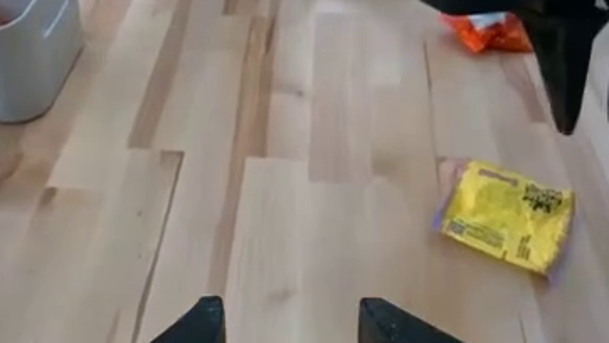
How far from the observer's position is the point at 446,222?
0.351 metres

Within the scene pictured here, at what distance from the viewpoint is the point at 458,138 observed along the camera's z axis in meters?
0.414

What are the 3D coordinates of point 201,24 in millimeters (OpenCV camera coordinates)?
(-95, -132, 501)

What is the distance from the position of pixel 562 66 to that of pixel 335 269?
0.159m

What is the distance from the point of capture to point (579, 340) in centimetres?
30.4

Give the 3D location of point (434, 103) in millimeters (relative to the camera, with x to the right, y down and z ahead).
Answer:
(99, -51, 441)

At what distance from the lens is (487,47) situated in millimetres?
498

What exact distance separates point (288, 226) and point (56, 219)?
14.8 centimetres

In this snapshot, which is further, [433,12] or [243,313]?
[433,12]

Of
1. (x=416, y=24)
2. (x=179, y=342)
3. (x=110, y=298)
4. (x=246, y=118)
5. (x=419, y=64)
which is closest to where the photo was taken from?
(x=179, y=342)

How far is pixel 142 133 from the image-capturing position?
0.394m

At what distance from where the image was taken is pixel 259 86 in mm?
443

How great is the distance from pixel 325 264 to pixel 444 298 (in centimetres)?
7.0

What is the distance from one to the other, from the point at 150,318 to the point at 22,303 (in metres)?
0.075

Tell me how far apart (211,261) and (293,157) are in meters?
0.105

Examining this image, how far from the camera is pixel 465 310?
1.022ft

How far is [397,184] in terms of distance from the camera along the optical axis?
0.378m

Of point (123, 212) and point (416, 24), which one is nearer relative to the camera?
point (123, 212)

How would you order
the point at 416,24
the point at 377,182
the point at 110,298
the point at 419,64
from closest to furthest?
the point at 110,298
the point at 377,182
the point at 419,64
the point at 416,24

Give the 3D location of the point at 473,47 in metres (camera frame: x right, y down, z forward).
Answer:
(0.140, -0.103, 0.489)

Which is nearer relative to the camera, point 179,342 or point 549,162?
point 179,342

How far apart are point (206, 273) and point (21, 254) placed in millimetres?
115

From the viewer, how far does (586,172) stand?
0.398 metres
